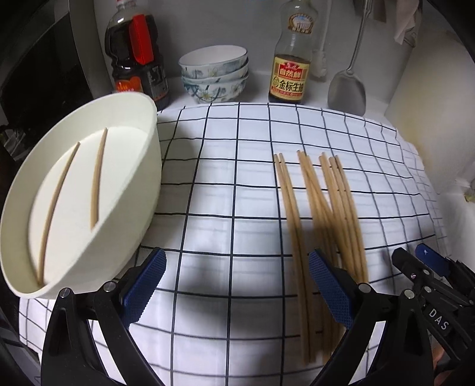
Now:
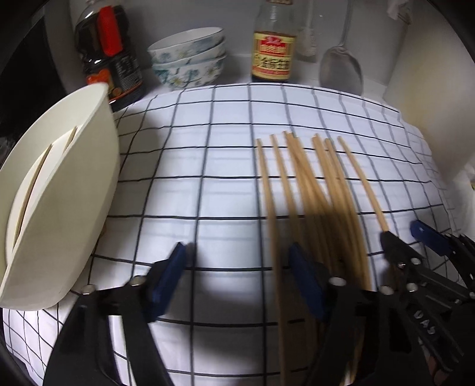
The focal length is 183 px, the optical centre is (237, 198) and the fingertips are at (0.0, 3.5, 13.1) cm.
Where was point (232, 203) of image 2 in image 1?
[259, 206]
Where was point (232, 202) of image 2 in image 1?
[258, 206]
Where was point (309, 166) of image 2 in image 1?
[316, 180]
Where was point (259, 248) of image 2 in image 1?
[280, 240]
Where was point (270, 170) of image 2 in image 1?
[287, 182]
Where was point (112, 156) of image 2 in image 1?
[160, 162]
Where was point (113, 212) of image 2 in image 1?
[158, 210]
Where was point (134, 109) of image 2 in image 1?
[165, 117]
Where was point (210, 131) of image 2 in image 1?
[237, 146]
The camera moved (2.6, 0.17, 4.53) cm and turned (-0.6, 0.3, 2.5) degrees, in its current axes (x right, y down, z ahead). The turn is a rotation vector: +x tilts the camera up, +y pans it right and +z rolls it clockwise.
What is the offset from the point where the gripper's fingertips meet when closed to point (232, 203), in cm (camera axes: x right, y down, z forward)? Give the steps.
Match in image 1: (259, 206)
Lens distortion: small
Without the rotation = (259, 206) rotated by (0.6, -0.3, -2.5) degrees = (258, 203)
Parallax in x = 258 - 232 = 26 px
Pixels from centre = 258 - 237 = 21 px
Depth = (focal length × move right - pixels from centre × move ahead) / parallax = (183 × 2.6 - 21 × 4.53) / 26 = (475.8 - 95.13) / 26 = 380.67 / 26 = 14.6 cm
Right of the camera = (x - centre x) × depth / focal length = (232 - 237) × 14.6 / 183 = -0.4 cm
Down from the camera = (y - centre y) × depth / focal length = (203 - 198) × 14.6 / 183 = 0.4 cm
From the fingertips = (right, down, depth) - fingertips = (-0.4, 0.4, 14.6) - (0.0, 3.5, 13.1) = (-0.4, -3.1, 1.5) cm
Would the fingertips close on that exact spot? no
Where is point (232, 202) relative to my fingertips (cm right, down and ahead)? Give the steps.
Match in image 1: (258, 206)
Lens distortion: small
Without the rotation = (258, 206) rotated by (0.6, -0.3, -2.5) degrees = (257, 203)
Parallax in x = 257 - 232 = 25 px
Pixels from centre = 257 - 237 = 20 px
Depth = (focal length × move right - pixels from centre × move ahead) / parallax = (183 × 2.6 - 20 × 4.53) / 25 = (475.8 - 90.6) / 25 = 385.2 / 25 = 15.4 cm
Right of the camera = (x - centre x) × depth / focal length = (232 - 237) × 15.4 / 183 = -0.4 cm
Down from the camera = (y - centre y) × depth / focal length = (202 - 198) × 15.4 / 183 = 0.3 cm
From the fingertips = (right, down, depth) - fingertips = (-0.4, 0.3, 15.4) - (0.0, 3.5, 13.1) = (-0.4, -3.2, 2.3) cm
Would the fingertips close on that exact spot? no
